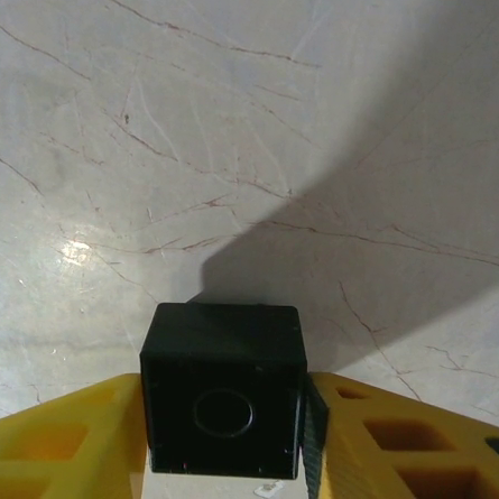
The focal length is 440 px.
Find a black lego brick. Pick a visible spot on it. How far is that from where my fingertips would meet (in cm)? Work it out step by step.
Where the fingertips would meet: pixel (224, 397), depth ≈ 9.3 cm
Black lego brick: pixel (223, 380), depth ≈ 8.3 cm
Ahead = object depth − fingertip depth = 8.3 − 9.3 = -1.0 cm
Right of the fingertips ≈ 0.0 cm
Down from the fingertips ≈ -0.7 cm
Straight-line distance = √(ahead² + right² + down²) = √((-1.0)² + 0.0² + (-0.7)²) = 1.2 cm
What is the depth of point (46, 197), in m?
0.098
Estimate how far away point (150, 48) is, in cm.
8.5
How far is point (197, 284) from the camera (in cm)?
10.4
